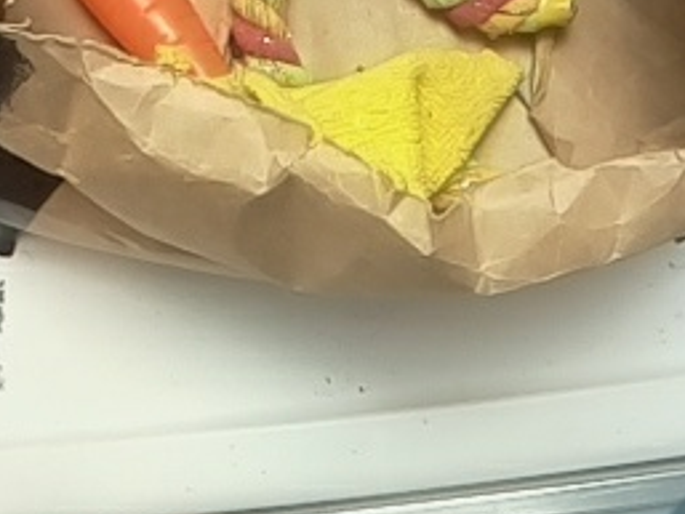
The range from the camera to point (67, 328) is 28 cm.
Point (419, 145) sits 28 cm from the camera.
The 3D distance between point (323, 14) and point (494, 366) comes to 13 cm.
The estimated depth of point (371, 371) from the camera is 29 cm.
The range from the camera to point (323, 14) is 30 cm.
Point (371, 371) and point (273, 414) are 3 cm apart.
